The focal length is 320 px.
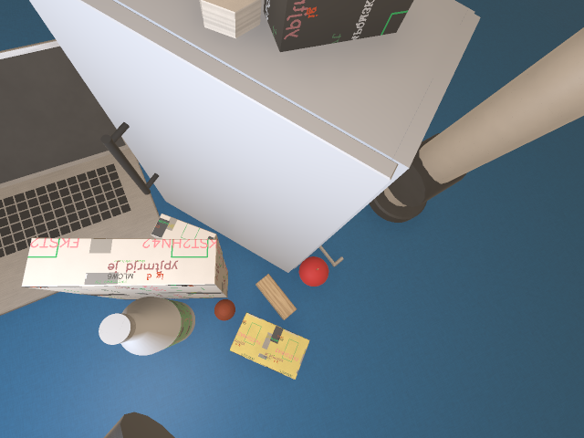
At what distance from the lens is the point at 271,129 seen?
22.4 cm

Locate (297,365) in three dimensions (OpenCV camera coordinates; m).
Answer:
(0.009, 0.254, 0.551)

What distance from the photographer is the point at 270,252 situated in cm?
57.6

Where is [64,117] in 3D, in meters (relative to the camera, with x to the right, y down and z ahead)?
(-0.421, -0.188, 0.588)

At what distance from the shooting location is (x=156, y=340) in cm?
40.5

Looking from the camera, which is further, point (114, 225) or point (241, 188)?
point (114, 225)

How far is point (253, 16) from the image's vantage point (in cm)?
21.3

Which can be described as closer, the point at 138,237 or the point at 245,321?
the point at 245,321

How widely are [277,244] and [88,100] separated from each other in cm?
44.7

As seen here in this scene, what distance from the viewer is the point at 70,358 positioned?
56.5 cm

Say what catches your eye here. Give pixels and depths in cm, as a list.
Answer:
- bottle [149, 325]: 38.5 cm
- block [276, 297]: 61.9 cm
- box [128, 267]: 33.8 cm

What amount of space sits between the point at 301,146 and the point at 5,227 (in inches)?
26.22

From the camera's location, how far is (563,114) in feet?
1.159

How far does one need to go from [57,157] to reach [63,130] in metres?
0.060

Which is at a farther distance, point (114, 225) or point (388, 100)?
point (114, 225)

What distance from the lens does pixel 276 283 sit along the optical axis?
2.057ft

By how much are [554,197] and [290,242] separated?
0.781 meters

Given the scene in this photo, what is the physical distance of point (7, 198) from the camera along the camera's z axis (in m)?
0.614
